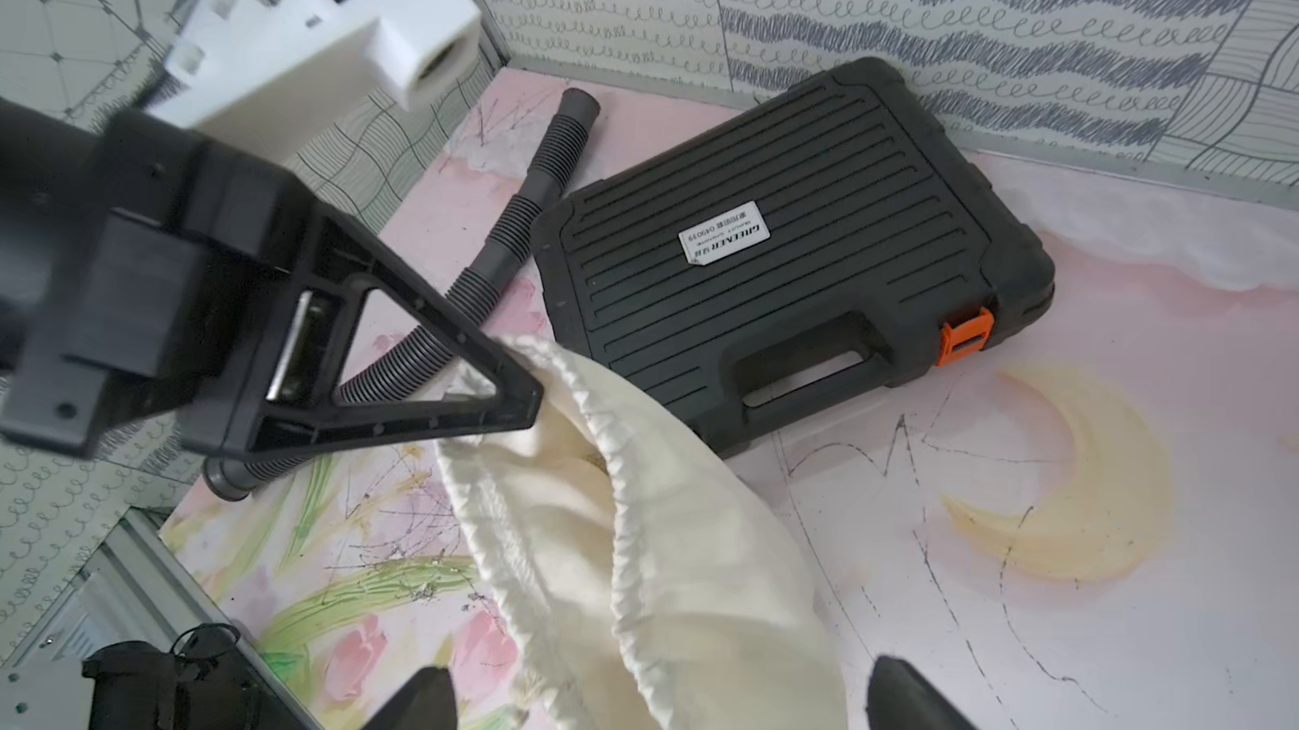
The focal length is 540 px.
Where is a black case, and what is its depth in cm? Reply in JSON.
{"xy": [895, 259], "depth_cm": 40.3}
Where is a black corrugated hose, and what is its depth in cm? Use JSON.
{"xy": [561, 146], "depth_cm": 61.1}
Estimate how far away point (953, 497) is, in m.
0.40
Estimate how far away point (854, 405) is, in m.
0.45
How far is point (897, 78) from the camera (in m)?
0.47
